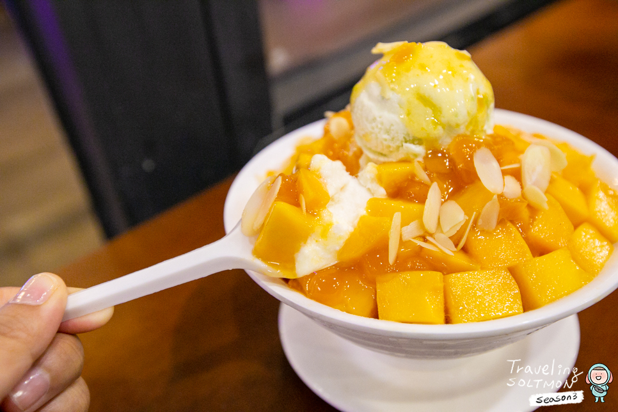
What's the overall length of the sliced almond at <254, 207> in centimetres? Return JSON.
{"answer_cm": 3}
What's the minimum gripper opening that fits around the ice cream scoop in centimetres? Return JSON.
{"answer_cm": 6}
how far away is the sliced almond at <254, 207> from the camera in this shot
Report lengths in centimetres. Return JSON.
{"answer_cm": 27}
